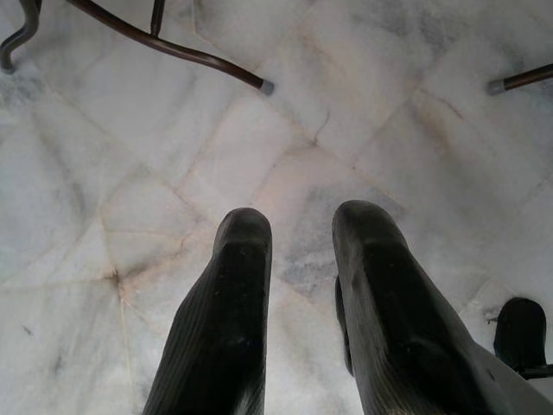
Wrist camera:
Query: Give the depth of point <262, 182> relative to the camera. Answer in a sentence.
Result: In camera coordinates, point <262, 182> has a depth of 0.692 m.
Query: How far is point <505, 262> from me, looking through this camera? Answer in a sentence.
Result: Along the camera's viewing axis, point <505, 262> is 0.615 m out.
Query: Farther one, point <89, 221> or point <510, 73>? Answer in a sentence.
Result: Of the pair point <89, 221> and point <510, 73>, the one farther out is point <89, 221>.
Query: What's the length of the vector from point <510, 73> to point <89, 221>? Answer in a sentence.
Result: As the crow flies, point <510, 73> to point <89, 221> is 0.877 m.
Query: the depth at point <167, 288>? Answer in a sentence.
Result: In camera coordinates, point <167, 288> has a depth of 0.700 m.
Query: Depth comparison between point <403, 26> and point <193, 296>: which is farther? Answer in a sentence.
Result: Of point <403, 26> and point <193, 296>, the more remote from the camera is point <403, 26>.
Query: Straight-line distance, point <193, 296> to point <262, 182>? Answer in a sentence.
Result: distance from point <193, 296> to point <262, 182> is roughly 0.629 m
